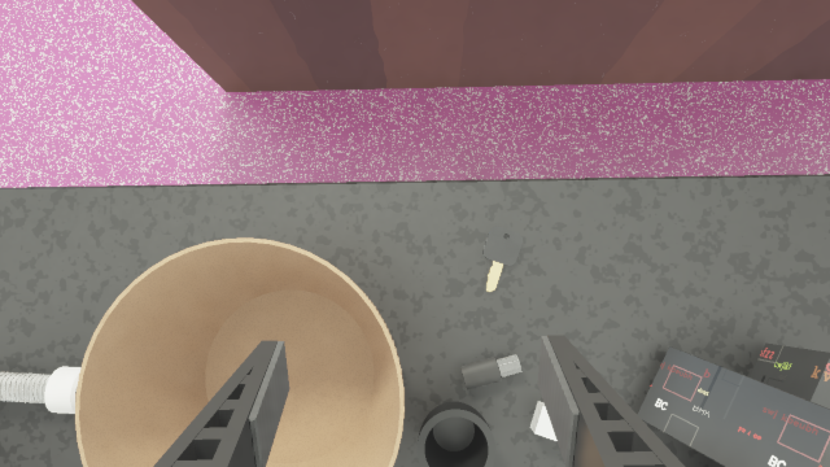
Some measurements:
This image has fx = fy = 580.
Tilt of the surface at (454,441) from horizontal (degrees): 0
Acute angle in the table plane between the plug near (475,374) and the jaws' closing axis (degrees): 15
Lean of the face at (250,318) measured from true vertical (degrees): 90
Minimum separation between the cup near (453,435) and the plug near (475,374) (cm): 0.9
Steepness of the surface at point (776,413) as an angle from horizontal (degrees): 57
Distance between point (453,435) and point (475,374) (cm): 4.5
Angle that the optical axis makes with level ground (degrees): 84
